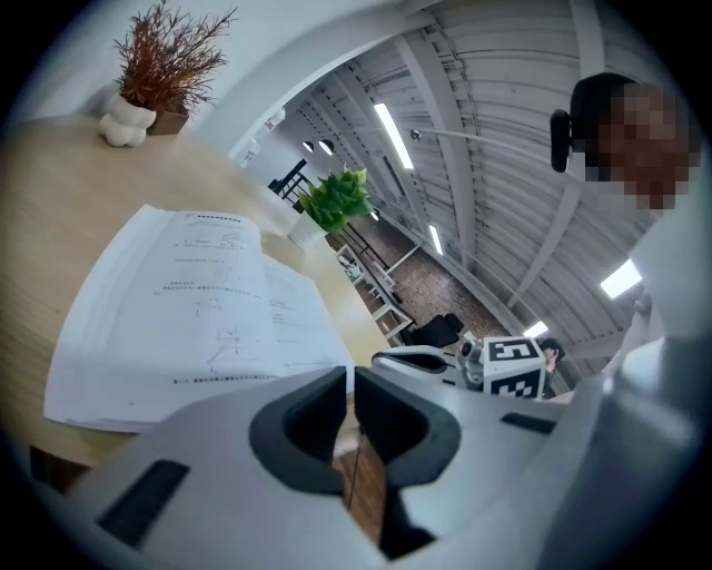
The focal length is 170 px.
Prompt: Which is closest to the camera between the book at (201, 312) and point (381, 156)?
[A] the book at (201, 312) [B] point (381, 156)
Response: A

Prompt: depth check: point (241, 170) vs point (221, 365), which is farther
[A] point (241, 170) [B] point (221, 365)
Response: A

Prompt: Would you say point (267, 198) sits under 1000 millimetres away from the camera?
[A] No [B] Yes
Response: B

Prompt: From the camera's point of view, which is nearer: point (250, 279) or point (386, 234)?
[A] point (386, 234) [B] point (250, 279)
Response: B

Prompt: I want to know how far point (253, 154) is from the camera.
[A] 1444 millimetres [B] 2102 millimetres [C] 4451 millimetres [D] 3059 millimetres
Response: A

